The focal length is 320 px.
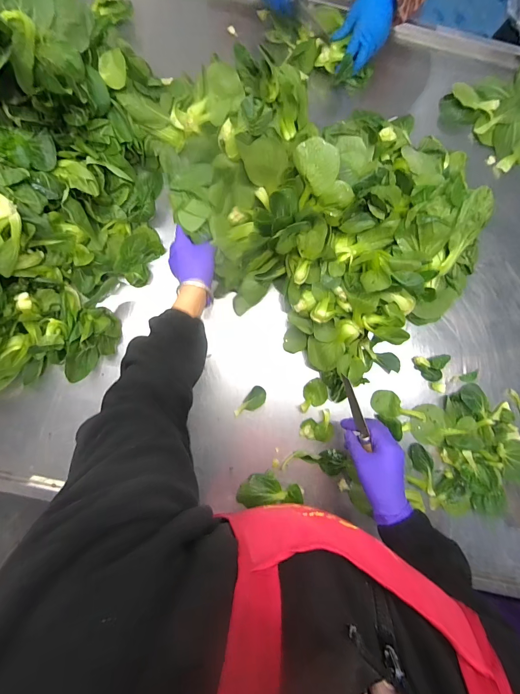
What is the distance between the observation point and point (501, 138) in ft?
2.21

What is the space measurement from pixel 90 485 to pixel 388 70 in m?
0.95

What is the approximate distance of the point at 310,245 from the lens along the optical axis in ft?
1.68

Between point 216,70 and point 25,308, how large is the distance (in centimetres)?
49.3

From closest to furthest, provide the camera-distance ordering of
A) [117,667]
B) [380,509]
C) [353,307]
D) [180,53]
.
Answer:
[117,667] → [380,509] → [353,307] → [180,53]

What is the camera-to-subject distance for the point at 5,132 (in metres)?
0.49

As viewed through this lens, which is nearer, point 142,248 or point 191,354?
point 191,354

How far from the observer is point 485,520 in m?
0.60

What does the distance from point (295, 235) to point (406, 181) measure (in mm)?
179

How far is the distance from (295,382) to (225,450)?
18.1 cm

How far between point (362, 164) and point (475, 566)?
2.365ft

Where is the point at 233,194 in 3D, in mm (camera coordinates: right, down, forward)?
(-46, -265, 561)

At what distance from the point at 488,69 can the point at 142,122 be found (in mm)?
730

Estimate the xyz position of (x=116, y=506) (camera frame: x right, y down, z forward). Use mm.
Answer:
(-99, 110, 222)

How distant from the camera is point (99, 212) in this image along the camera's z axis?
1.933ft

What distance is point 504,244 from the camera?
0.66m

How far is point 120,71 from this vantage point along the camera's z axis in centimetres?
53.5

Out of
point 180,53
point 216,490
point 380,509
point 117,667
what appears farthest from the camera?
point 180,53

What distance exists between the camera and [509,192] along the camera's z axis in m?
0.68

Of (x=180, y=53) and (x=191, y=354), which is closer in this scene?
(x=191, y=354)

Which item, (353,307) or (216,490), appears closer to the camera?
(353,307)

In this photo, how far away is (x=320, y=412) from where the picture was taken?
60.3cm

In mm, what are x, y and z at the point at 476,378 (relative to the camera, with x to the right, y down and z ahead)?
(426, 61, 638)
